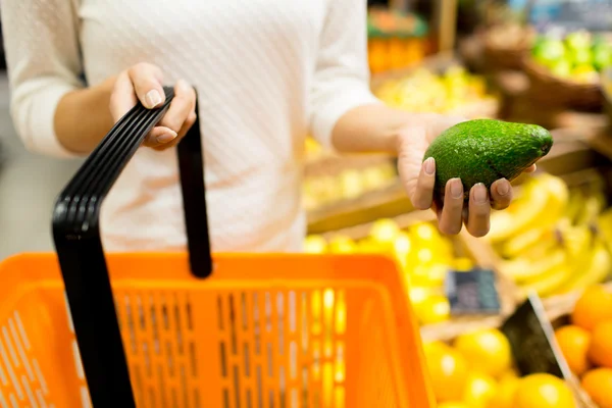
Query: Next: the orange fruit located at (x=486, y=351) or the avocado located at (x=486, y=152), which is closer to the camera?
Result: The avocado is closest.
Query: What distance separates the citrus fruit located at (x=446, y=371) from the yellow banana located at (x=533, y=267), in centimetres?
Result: Just about 45.3 cm.
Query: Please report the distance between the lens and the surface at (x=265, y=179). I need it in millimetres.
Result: Roughly 1022 mm from the viewpoint.
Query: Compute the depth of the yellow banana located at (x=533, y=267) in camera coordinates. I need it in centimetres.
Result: 144.3 cm.
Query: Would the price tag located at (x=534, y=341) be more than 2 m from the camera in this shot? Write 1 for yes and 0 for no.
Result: 0
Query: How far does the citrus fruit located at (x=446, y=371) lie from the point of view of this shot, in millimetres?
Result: 1060 mm from the camera.
